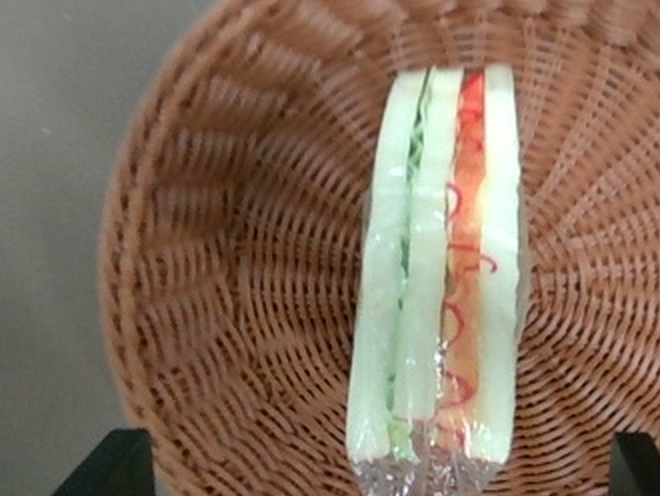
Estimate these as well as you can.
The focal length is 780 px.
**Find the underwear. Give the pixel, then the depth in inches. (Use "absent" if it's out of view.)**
absent

